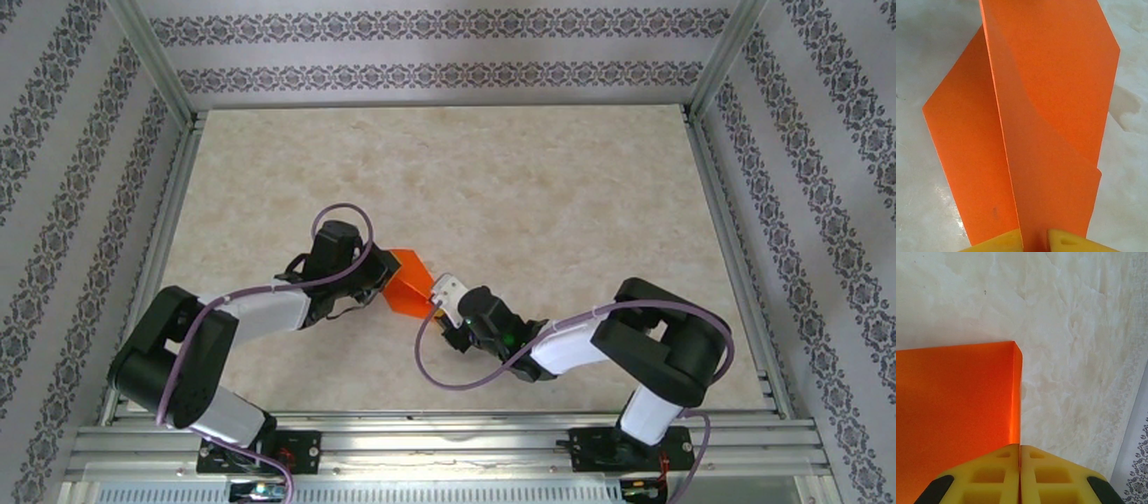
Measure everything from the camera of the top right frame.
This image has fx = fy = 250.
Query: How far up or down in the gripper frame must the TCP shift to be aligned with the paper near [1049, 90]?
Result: 4.1 centimetres up
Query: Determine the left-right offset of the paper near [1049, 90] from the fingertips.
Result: 0.7 centimetres to the right
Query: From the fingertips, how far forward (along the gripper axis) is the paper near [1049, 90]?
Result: 7.6 centimetres
